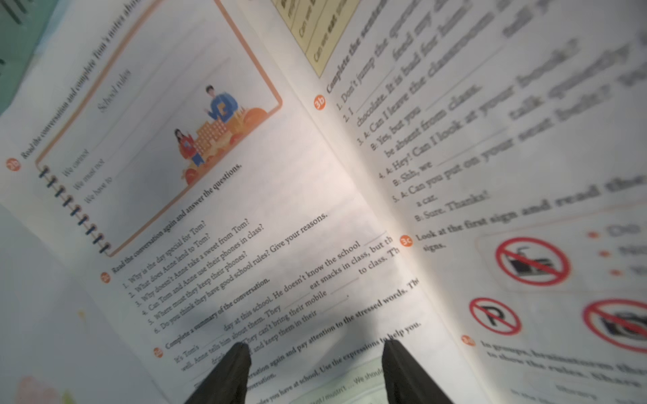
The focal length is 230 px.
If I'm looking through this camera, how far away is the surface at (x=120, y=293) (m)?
0.141 m.

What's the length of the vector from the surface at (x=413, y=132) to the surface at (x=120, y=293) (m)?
0.186 m.

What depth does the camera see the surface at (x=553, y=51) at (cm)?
6.2 cm.

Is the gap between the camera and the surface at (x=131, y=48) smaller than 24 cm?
Yes.

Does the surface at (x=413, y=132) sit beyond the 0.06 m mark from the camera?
Yes.

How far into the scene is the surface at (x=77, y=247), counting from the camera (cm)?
13.9 cm.

